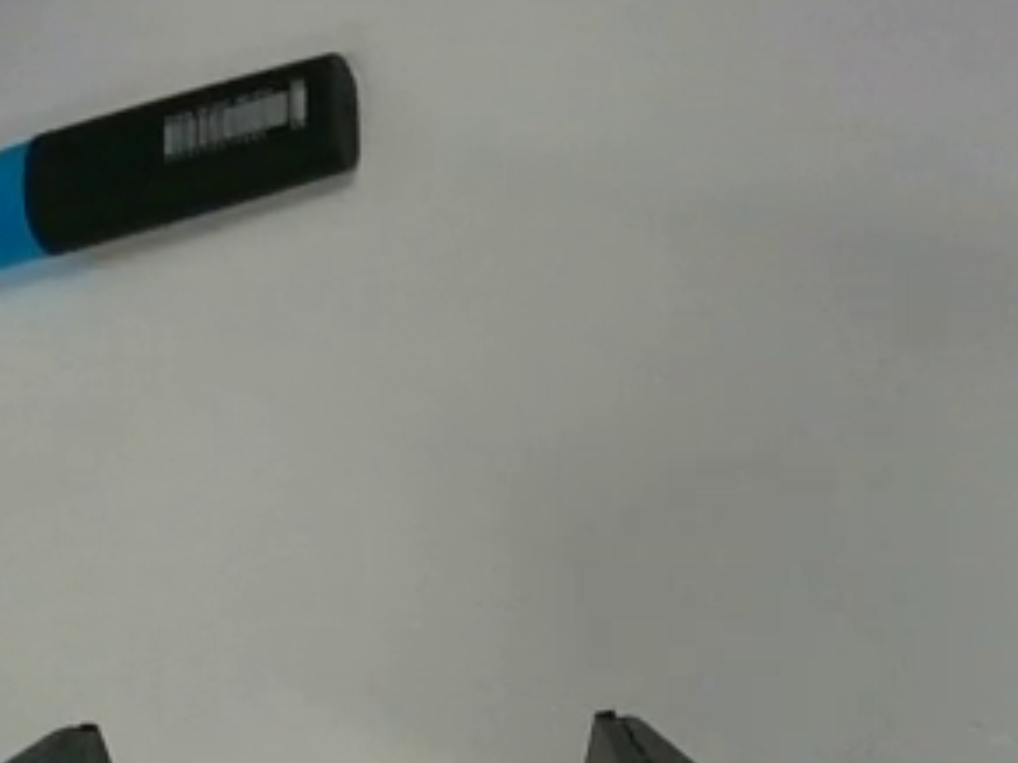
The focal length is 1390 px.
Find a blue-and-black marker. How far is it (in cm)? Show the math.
Position in the image: (222, 145)
Edges: (123, 110), (156, 228)
Span in pixels = √((156 - 123)² + (228 - 110)²) = 123 px
Real span ≈ 2.6 cm
Depth = focal length · real span / span in pixels = 1390 · 2.6 / 123 = 29.4 cm
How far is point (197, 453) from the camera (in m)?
0.284
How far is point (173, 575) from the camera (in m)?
0.283
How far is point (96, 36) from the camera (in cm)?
31.2
